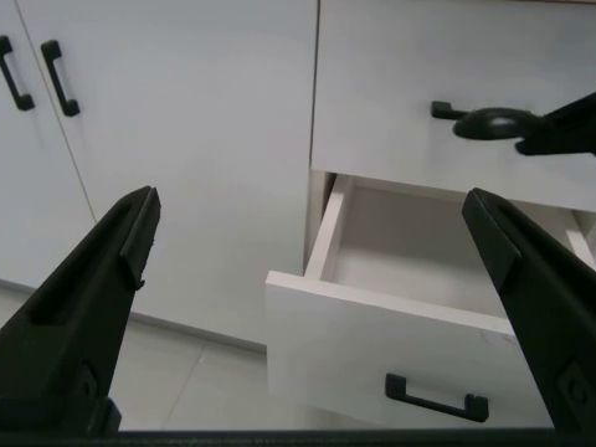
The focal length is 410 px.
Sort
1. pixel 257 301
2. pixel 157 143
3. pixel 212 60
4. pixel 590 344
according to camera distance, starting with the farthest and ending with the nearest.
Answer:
pixel 257 301 > pixel 157 143 > pixel 212 60 > pixel 590 344

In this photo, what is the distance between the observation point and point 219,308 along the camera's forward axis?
2.549ft

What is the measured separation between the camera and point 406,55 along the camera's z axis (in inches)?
17.30

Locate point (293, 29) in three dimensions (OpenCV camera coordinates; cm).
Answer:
(-0.5, -21.3, 44.8)

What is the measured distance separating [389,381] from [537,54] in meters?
0.37

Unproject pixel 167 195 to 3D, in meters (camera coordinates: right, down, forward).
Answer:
(-0.206, -0.043, 0.635)

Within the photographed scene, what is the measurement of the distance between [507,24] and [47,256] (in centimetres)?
86.6

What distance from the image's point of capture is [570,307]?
0.08 metres

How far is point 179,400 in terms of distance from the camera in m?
0.83

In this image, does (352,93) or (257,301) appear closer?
(352,93)

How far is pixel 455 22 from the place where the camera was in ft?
1.35

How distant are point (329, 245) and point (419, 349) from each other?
16.3 cm

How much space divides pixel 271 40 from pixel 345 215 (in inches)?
12.00

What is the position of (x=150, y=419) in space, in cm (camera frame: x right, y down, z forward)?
(-30.1, 40.1, 81.0)

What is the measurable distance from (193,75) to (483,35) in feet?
1.09

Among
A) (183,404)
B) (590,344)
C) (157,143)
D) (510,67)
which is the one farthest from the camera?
(183,404)

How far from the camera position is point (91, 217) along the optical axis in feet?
2.33

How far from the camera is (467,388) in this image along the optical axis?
16.30 inches

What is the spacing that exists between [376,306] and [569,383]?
0.948 ft

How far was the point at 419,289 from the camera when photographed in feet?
2.04

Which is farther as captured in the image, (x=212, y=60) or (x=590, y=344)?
(x=212, y=60)

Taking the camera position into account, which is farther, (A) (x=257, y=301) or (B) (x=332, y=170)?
(A) (x=257, y=301)

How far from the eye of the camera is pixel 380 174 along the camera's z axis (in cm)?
52.9
